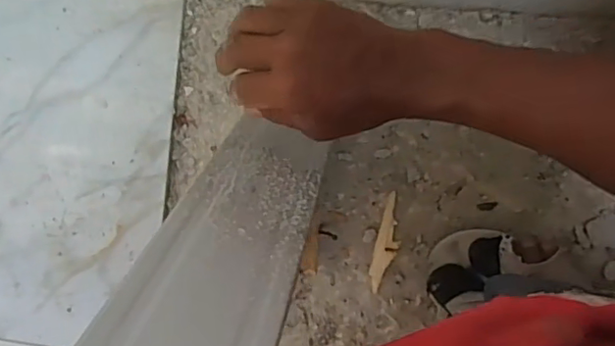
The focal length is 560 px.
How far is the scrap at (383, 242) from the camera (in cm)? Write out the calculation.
Endpoints: (395, 193), (372, 291)
Real size ~ 9.7 cm
Size in pixels = sqrt((395 - 372)**2 + (291 - 193)**2) = 101 px
Distance = focal length * real size / size in pixels = 560 * 9.7 / 101 = 53.8 cm
